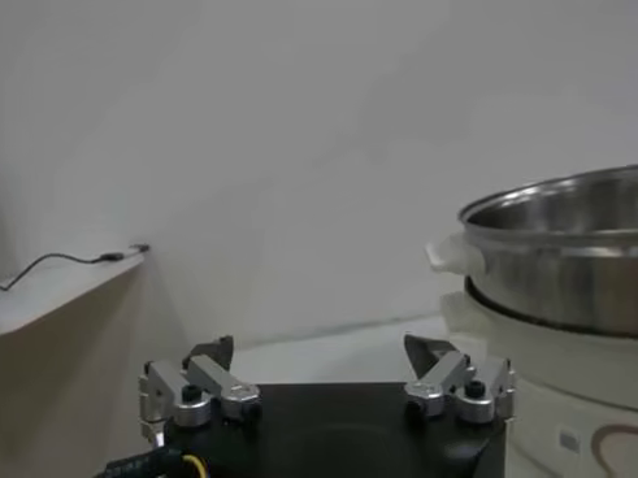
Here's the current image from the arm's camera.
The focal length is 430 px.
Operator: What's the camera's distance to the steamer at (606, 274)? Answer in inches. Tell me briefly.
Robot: 11.0 inches or so.
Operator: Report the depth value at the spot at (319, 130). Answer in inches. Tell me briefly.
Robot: Estimated at 27.3 inches.
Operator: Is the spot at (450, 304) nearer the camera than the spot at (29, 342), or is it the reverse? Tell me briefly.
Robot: That would be the spot at (450, 304).
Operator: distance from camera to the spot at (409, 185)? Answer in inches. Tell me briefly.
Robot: That's 27.9 inches.
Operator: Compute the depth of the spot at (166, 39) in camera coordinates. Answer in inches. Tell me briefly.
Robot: Estimated at 26.5 inches.
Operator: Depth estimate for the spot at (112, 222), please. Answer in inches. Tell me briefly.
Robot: It's 28.9 inches away.
